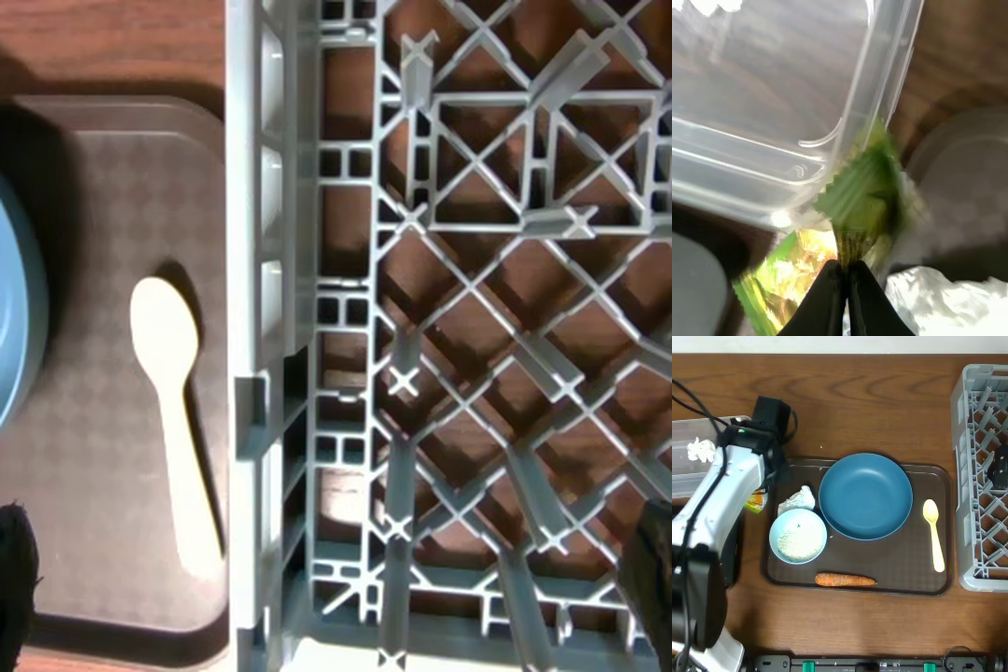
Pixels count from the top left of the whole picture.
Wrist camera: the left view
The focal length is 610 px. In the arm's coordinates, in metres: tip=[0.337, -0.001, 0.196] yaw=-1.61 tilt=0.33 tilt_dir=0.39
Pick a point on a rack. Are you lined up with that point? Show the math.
Rack: at (570, 278)
Going straight down, the gripper lands at: (381, 357)
Offset right in the image ≈ 0.085 m
Offset up in the image ≈ 0.037 m
Image right, in the arm's axes = (cos(yaw), sin(yaw)) = (cos(-1.61), sin(-1.61)) = (-0.039, -0.999)
Image up, in the arm's axes = (-sin(yaw), cos(yaw)) = (0.999, -0.039)
Move = offset right × image right + offset up × image up = 0.085 × (-0.039, -0.999) + 0.037 × (0.999, -0.039) = (0.034, -0.086) m
Goal = tip + move = (0.337, -0.001) + (0.034, -0.086) = (0.371, -0.087) m
Distance to move = √(0.034² + (-0.086)²) = 0.092 m
Lined up (within 0.02 m)? 0.092 ≥ 0.02, so no
